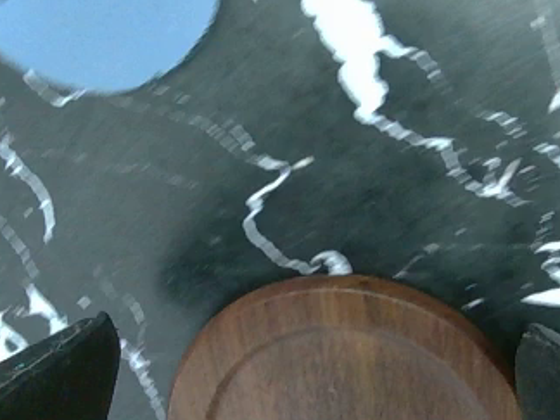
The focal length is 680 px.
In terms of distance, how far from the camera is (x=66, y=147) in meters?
0.160

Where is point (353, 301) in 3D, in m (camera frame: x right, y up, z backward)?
(0.016, -0.020, -0.146)

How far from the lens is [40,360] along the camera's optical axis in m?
0.116

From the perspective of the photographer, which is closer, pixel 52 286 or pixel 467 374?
pixel 467 374

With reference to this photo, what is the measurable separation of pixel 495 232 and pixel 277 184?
0.158 feet

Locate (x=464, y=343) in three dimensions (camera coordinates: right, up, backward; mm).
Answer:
(40, -29, -142)

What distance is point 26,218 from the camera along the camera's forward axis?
16.8 centimetres

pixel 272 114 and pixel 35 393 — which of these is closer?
pixel 35 393

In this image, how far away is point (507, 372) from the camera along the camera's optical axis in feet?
0.480

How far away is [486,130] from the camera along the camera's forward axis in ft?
0.449

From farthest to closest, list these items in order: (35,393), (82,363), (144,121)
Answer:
(144,121) → (82,363) → (35,393)

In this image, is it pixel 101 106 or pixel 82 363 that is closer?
pixel 82 363

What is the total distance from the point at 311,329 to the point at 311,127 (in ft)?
0.146

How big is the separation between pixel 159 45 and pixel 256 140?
0.028 meters

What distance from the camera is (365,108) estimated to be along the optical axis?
14.2cm

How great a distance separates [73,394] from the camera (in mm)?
125

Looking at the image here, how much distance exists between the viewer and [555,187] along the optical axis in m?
0.137

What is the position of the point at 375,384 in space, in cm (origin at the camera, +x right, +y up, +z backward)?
(2.2, -4.0, -15.2)

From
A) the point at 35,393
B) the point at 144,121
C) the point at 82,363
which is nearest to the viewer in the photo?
the point at 35,393

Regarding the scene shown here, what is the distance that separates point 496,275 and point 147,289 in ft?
0.268

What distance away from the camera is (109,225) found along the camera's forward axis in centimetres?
16.3

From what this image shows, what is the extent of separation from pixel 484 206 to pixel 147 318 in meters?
0.085

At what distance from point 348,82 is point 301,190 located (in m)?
0.025
